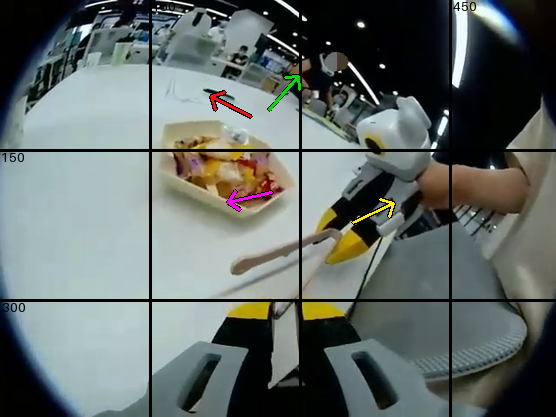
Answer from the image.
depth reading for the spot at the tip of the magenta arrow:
182 millimetres
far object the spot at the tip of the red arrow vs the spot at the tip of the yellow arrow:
the spot at the tip of the red arrow
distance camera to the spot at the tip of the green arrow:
1328 millimetres
